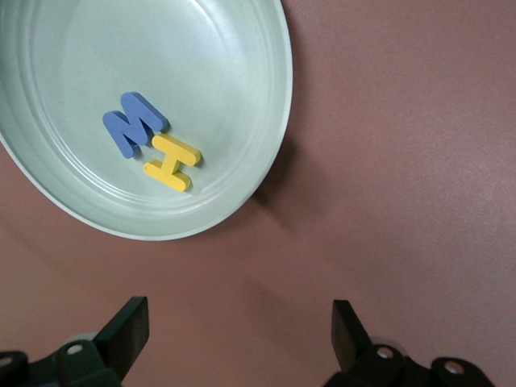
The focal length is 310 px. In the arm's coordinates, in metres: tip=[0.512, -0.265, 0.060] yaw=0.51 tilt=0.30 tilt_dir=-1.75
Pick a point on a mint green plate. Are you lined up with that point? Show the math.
Mint green plate: pixel (242, 72)
Spot straight below the gripper: (263, 254)
Gap right in the image ≈ -0.010 m
Gap up in the image ≈ 0.122 m
Image right, in the arm's axes = (cos(yaw), sin(yaw)) = (cos(0.51), sin(0.51)) = (0.873, 0.488)
Image up, in the arm's axes = (-sin(yaw), cos(yaw)) = (-0.488, 0.873)
Move = gap right · image right + gap up · image up = -0.010 · (0.873, 0.488) + 0.122 · (-0.488, 0.873) = (-0.068, 0.102) m
Target = tip + move = (0.512, -0.265) + (-0.068, 0.102) = (0.444, -0.163) m
Length of the move = √((-0.068)² + 0.102²) = 0.123 m
Lined up (within 0.02 m)? 0.123 ≥ 0.02, so no
